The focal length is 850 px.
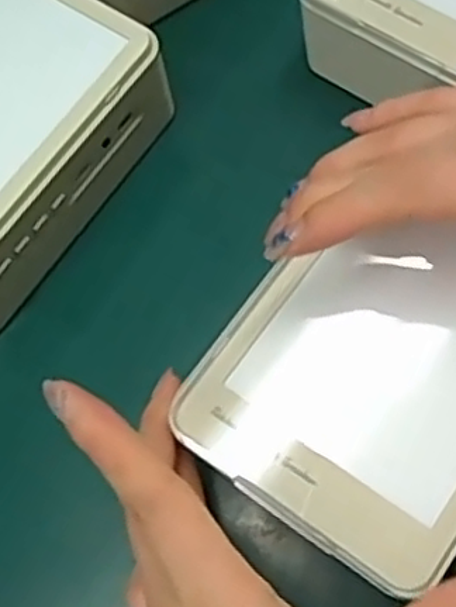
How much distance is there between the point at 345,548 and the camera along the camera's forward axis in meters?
0.272

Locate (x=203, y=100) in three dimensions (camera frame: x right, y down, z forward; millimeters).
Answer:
(-11, -94, 397)

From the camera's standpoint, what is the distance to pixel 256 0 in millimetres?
410

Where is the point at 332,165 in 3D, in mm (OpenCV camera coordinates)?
(37, -49, 297)

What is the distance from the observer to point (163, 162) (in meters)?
0.383

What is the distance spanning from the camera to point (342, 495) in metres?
0.278

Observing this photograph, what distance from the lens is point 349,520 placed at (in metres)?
0.275

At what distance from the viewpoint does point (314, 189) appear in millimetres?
294

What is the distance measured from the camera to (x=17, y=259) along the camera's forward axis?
0.345m

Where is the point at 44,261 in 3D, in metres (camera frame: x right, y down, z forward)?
(-0.073, -0.017, 0.355)

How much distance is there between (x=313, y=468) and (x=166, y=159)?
165 millimetres

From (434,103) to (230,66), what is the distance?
13.8 cm

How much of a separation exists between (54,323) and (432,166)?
0.597 ft

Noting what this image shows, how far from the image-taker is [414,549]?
268 mm

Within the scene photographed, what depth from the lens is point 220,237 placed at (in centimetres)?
37.4
